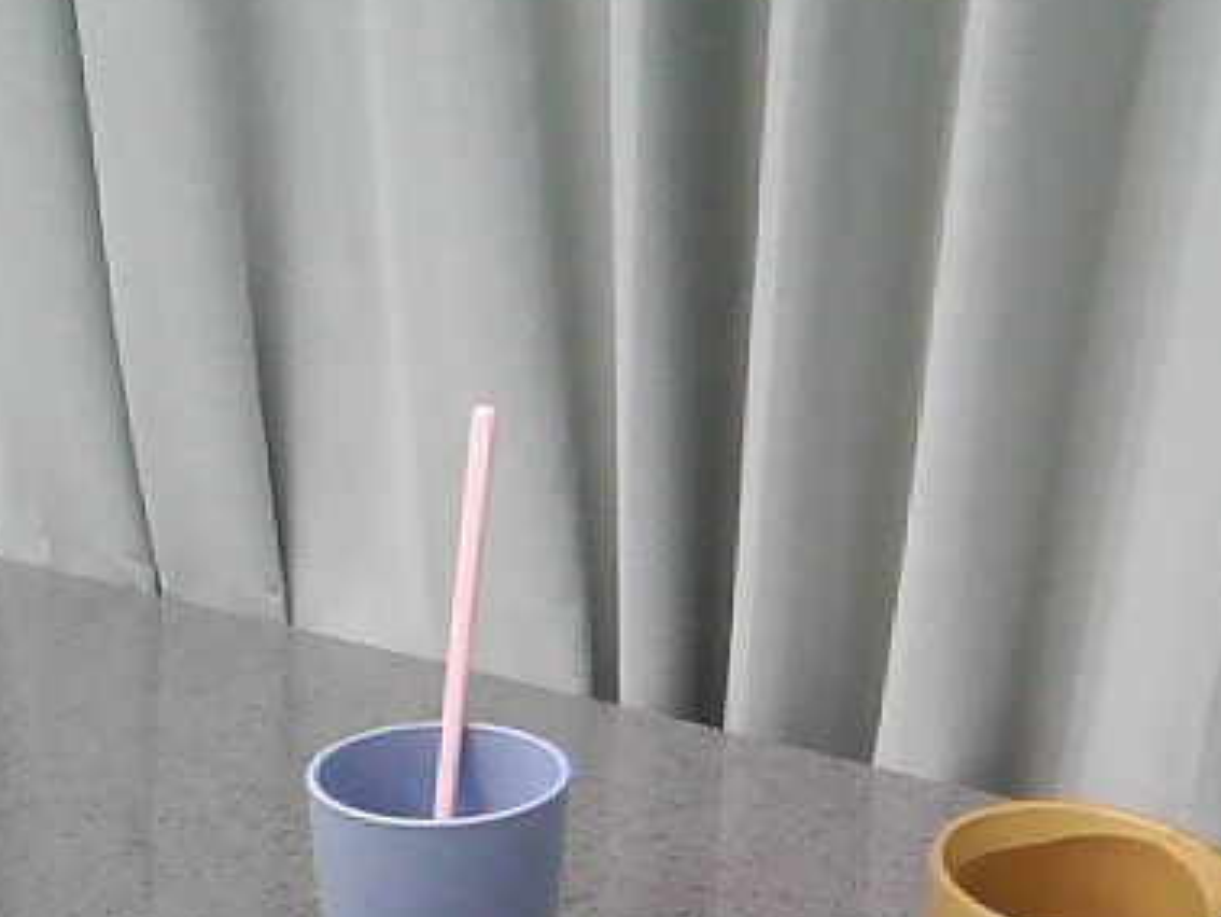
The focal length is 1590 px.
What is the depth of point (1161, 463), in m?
0.71
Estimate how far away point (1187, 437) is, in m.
0.69
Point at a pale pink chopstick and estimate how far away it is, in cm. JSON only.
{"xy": [486, 418], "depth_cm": 52.3}
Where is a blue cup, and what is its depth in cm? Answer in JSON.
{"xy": [437, 905], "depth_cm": 46.3}
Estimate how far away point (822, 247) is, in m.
0.75
